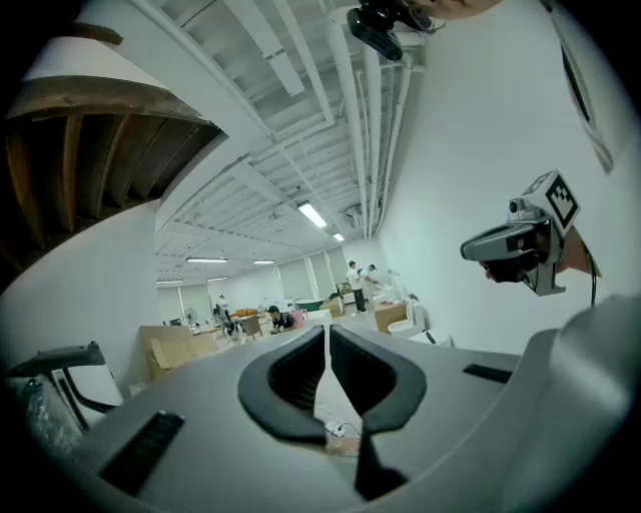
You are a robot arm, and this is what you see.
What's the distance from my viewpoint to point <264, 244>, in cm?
410.5 cm
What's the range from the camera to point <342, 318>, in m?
4.426 m
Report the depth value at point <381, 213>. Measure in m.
3.315 m
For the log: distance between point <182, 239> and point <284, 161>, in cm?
257.6 cm
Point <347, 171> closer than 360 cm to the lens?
yes
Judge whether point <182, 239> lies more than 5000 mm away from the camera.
no
